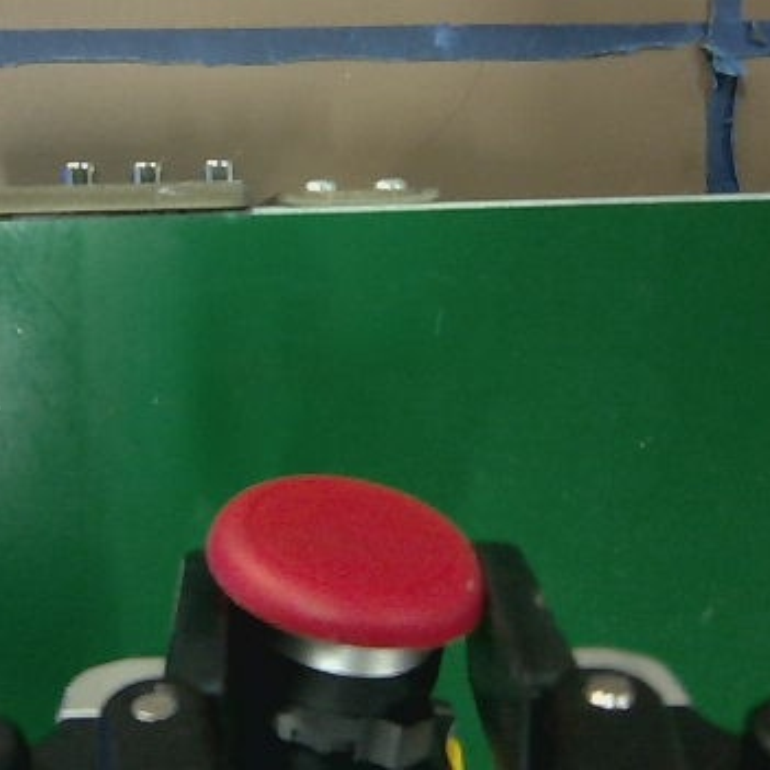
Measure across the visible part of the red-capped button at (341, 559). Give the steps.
Physical size ~ 3.9 cm
Edge pixels: (207, 542), (479, 578)
Size in pixels = sqrt((479 - 207)**2 + (578 - 542)**2) = 274 px
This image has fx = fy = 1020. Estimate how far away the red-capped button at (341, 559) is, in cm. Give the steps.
Depth = focal length * physical size / size in pixels = 1020 * 3.9 / 274 = 14.5 cm
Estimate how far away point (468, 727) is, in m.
0.20
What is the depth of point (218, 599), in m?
0.14
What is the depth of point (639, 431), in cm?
20.9
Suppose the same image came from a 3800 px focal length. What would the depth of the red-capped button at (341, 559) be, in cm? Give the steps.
Depth = focal length * physical size / size in pixels = 3800 * 3.9 / 274 = 54.1 cm
